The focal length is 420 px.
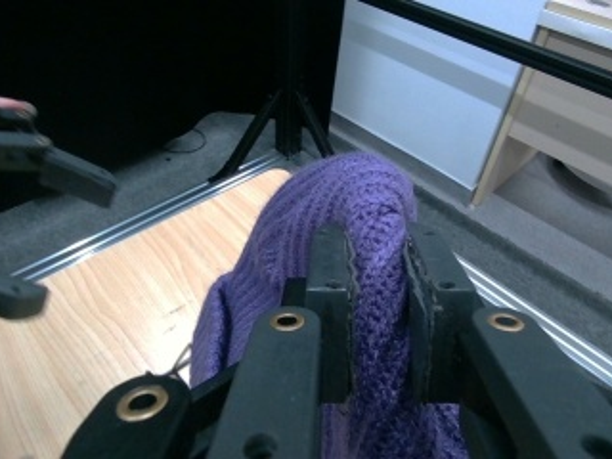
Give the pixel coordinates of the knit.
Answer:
(345, 201)

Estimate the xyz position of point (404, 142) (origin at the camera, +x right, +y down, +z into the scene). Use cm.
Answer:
(40.3, -35.5, 166.7)

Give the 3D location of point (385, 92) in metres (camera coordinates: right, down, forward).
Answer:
(0.316, -0.541, 1.621)

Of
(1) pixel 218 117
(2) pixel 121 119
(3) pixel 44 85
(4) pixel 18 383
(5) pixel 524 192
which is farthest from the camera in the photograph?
(1) pixel 218 117

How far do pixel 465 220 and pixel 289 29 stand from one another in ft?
2.960

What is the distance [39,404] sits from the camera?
434 millimetres

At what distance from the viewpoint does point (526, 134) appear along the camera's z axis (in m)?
1.292

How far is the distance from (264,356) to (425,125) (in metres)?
1.608

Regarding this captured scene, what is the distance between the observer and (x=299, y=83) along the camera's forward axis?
152.1 cm

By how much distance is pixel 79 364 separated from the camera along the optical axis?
0.465 m

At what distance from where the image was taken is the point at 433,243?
92 mm

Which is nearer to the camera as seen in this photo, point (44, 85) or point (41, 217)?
point (44, 85)

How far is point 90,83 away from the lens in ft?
4.361

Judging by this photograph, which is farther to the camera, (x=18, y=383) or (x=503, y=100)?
(x=503, y=100)

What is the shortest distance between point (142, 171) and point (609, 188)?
184.1 centimetres

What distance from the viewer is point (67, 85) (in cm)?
128.7

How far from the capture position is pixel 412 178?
1.666 m

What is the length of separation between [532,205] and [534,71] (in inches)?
22.61
